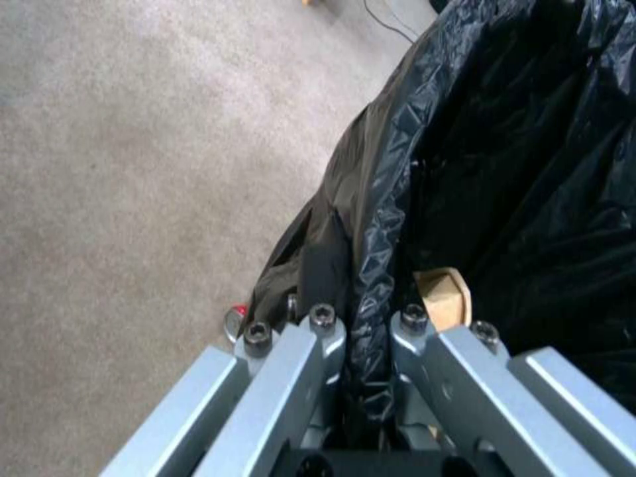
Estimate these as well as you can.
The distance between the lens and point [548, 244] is 0.21 m.
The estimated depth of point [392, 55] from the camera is 1.80 m.
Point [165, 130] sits 0.70 m from the camera.
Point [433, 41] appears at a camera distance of 0.12 m.
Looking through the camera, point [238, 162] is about 0.78 m away.
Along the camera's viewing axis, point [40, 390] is 0.41 m out.
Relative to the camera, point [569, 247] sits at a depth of 0.20 m.
